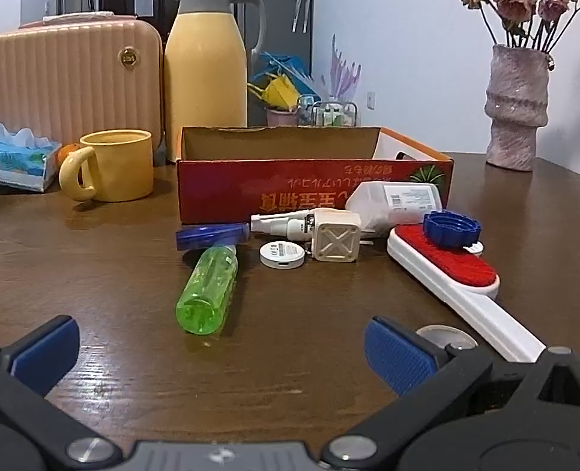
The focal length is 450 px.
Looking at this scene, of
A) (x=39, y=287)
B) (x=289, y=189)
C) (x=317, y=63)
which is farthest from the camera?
(x=317, y=63)

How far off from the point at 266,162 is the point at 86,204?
0.24 meters

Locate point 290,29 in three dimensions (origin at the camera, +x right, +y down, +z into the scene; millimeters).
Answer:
(36, -1495, 3040)

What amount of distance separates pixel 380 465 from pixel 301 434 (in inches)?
6.89

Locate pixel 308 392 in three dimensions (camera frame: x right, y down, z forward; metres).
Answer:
(0.013, 0.093, 0.254)

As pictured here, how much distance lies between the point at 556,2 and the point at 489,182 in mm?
348

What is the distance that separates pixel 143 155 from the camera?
53.6cm

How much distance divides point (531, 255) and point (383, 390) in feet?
0.95

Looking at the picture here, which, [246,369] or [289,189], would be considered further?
[289,189]

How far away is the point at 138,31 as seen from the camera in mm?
601

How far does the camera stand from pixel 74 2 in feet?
11.37

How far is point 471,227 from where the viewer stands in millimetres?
388

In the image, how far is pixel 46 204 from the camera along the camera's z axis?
510 mm

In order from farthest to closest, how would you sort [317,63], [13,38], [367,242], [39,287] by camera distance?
[317,63]
[13,38]
[367,242]
[39,287]

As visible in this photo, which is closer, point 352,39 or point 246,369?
point 246,369

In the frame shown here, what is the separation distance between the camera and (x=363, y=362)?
0.28m

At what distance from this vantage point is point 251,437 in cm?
21.8

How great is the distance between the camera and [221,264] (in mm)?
340

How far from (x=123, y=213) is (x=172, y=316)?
228 mm

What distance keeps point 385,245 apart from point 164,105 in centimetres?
44.3

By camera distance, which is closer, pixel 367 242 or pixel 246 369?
pixel 246 369

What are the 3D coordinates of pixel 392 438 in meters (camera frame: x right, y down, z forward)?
(0.018, 0.033, 0.067)

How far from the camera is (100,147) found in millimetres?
499
